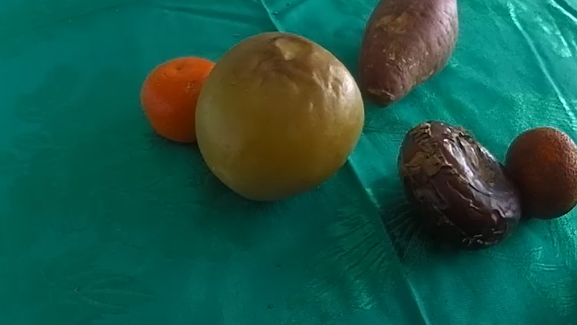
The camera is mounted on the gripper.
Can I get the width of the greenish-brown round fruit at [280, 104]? About 4.9 cm
